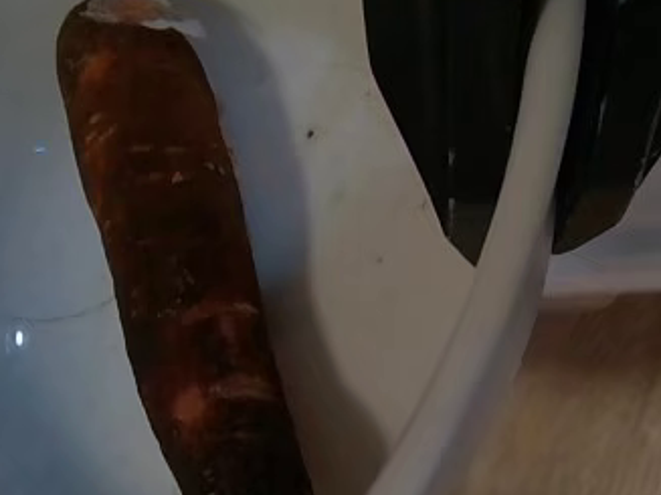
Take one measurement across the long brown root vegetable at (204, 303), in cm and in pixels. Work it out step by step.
Actual size ≈ 2.2 cm
Opposite edges: (121, 325), (258, 289)
Size in the image = sqrt((258 - 121)^2 + (325 - 289)^2) = 142 px
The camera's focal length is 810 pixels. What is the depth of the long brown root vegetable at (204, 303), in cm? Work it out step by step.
Depth = focal length * actual size / size in the image = 810 * 2.2 / 142 = 12.5 cm
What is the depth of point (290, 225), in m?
0.141
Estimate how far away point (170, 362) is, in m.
0.123
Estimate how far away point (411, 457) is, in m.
0.070
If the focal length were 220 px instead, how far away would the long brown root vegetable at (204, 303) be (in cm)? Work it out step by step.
Depth = focal length * actual size / size in the image = 220 * 2.2 / 142 = 3.4 cm
